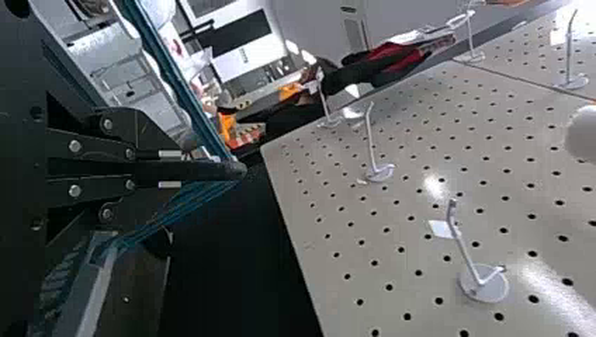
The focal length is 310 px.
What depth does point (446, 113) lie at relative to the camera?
1.464ft

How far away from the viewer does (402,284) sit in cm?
26.7

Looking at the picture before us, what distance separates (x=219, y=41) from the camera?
5109 mm

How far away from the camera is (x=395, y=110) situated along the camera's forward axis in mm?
500

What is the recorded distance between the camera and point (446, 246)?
281 mm

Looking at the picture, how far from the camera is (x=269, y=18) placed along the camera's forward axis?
5.110 m

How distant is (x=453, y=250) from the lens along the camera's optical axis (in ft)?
0.902

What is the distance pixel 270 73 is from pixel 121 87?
417.1cm

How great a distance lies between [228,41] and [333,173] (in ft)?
17.468

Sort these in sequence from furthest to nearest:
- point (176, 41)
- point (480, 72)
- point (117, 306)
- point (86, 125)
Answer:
point (176, 41) > point (480, 72) > point (117, 306) > point (86, 125)

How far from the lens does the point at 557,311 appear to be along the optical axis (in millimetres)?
214

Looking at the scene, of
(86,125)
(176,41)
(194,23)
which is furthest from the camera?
(194,23)

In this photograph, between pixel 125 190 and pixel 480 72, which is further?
pixel 480 72

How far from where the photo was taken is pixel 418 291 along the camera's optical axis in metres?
0.257

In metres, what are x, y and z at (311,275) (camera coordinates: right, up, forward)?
(0.009, -0.110, 0.306)

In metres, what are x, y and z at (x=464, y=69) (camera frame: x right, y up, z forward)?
(0.281, 0.170, 0.528)

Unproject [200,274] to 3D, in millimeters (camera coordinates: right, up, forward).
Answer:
(-179, -189, 532)

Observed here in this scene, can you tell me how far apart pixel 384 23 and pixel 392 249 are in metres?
4.050

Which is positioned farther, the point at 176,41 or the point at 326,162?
the point at 176,41

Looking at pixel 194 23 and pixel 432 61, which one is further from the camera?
pixel 194 23

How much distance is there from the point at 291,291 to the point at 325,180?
0.160 meters

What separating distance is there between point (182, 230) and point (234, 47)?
508.2 cm

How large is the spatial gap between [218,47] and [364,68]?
5.261m
